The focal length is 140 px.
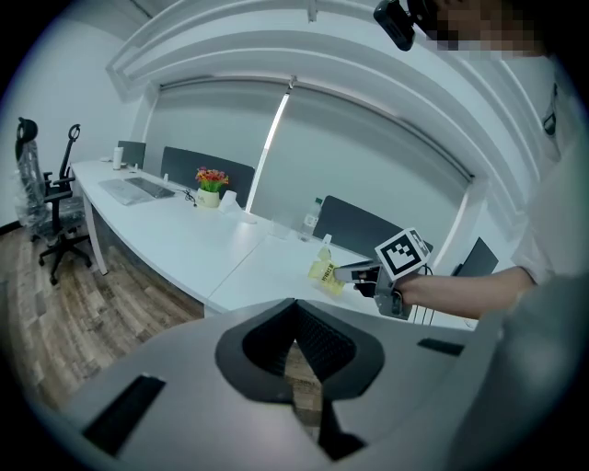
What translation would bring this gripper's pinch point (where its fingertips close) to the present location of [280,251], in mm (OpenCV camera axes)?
(-59, 19, 397)

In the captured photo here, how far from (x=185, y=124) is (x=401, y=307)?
1875mm

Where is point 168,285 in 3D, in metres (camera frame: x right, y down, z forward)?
(-1.003, 0.432, 0.849)

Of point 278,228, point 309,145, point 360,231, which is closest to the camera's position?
point 278,228

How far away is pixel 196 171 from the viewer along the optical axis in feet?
2.381

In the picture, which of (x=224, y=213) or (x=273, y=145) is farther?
(x=273, y=145)

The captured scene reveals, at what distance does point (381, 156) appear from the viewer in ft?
2.724

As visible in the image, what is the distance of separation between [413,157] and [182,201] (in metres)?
1.532

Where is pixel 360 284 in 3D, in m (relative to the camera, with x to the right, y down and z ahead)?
(0.153, 0.123, 0.293)

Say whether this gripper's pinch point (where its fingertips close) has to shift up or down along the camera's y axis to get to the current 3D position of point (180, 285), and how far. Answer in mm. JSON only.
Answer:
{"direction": "down", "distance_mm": 58}

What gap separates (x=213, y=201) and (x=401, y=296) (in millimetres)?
801

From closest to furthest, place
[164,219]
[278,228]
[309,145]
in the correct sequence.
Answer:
[164,219] → [278,228] → [309,145]

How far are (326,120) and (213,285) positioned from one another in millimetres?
1136

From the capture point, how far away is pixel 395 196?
2.900 ft

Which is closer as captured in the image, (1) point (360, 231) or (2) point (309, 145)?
(1) point (360, 231)

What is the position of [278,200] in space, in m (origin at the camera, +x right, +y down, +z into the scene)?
(-0.118, -0.240, 1.025)

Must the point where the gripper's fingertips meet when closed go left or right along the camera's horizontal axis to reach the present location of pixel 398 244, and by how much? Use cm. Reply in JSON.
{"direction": "right", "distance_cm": 16.4}

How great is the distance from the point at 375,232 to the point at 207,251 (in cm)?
77.4

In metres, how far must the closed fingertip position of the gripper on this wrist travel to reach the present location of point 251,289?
0.226

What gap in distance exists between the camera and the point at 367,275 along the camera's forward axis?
0.248 m

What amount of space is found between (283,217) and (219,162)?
1.663ft

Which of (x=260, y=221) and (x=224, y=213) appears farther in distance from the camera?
(x=260, y=221)

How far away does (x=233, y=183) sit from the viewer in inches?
28.32

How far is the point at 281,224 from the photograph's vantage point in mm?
635

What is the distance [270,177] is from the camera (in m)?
0.987

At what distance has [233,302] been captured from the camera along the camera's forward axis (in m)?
0.246

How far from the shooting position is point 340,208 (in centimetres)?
69.3
